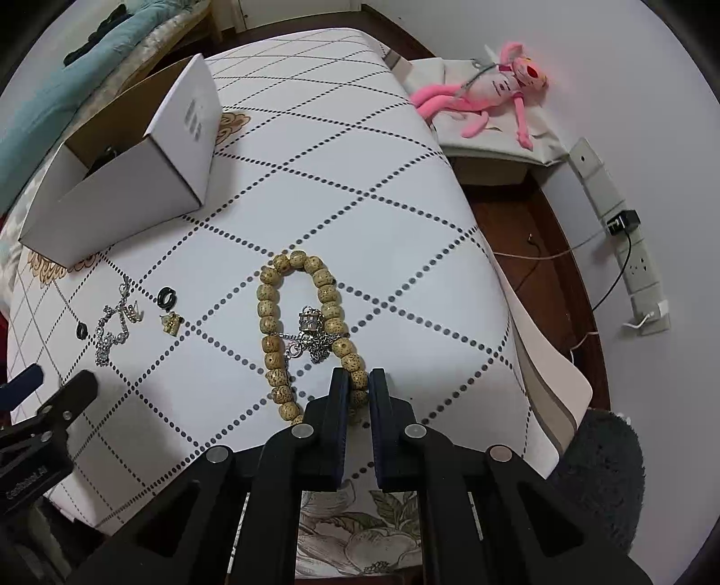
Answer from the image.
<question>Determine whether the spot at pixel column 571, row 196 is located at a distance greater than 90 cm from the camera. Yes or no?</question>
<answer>no</answer>
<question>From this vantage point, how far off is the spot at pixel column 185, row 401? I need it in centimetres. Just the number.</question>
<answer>12.9</answer>
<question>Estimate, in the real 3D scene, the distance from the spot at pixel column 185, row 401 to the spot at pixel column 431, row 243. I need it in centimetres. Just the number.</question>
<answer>16.7</answer>
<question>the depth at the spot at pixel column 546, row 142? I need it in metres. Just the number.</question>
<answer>0.478</answer>
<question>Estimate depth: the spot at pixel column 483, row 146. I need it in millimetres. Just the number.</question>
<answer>487</answer>
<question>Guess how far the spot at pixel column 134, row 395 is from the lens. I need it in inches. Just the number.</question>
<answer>5.1</answer>
